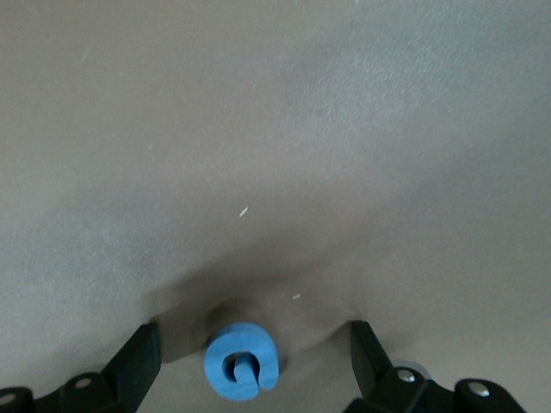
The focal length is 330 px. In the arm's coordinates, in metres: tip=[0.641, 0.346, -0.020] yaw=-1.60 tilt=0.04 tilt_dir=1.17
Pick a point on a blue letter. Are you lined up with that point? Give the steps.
Blue letter: pixel (242, 364)
Where the gripper would land: (255, 329)
Gap right in the picture ≈ -0.003 m
Gap up in the picture ≈ -0.003 m
Picture right, in the arm's axes = (cos(yaw), sin(yaw)) = (cos(-1.60), sin(-1.60)) = (-0.029, -1.000)
Picture up, in the arm's axes = (-sin(yaw), cos(yaw)) = (1.000, -0.029)
Move = gap right * picture right + gap up * picture up = -0.003 * (-0.029, -1.000) + (-0.003) * (1.000, -0.029) = (-0.003, 0.003) m
Target = tip + move = (0.641, 0.346) + (-0.003, 0.003) = (0.638, 0.349) m
Length of the move = sqrt((-0.003)^2 + 0.003^2) = 0.004 m
Lined up (within 0.02 m)? 0.004 < 0.02, so yes
